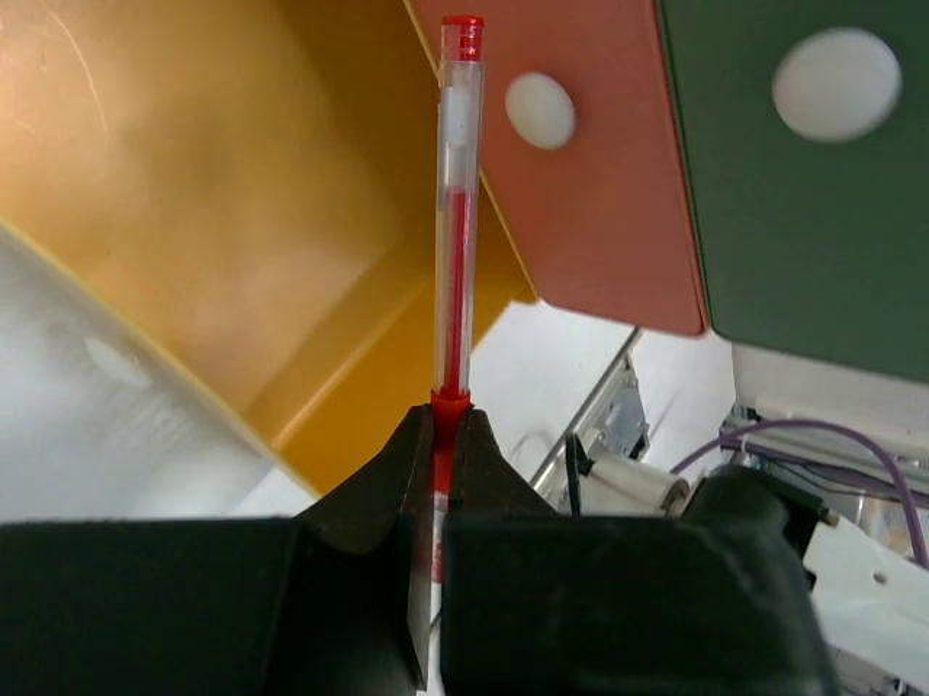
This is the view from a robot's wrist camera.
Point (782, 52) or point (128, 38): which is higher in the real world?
Point (782, 52).
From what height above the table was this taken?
8.6 inches.
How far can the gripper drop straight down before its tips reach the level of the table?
4.7 inches.
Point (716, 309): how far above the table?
6.0 inches.
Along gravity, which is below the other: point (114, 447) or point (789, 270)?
Point (114, 447).
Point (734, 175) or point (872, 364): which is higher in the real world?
Point (872, 364).
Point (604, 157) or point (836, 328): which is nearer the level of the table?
Point (604, 157).
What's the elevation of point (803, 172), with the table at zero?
7.1 inches.
